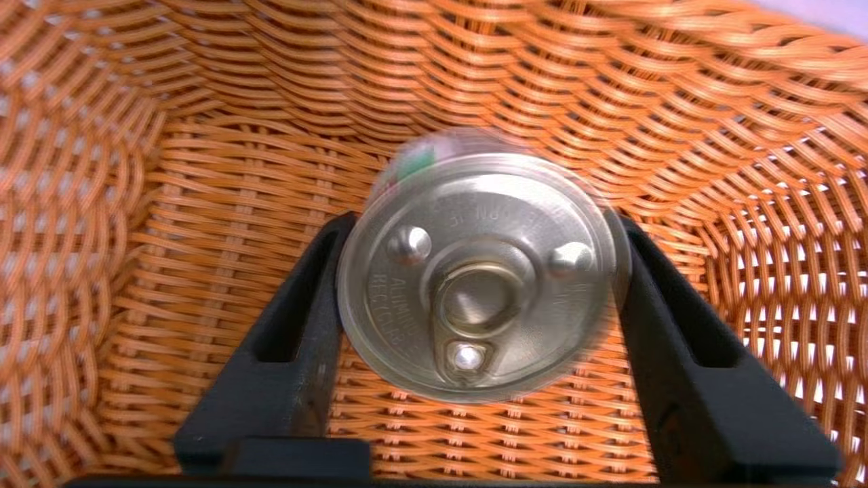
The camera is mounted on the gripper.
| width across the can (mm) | 62 |
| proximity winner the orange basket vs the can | can |
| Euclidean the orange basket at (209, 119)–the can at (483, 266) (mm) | 120 |
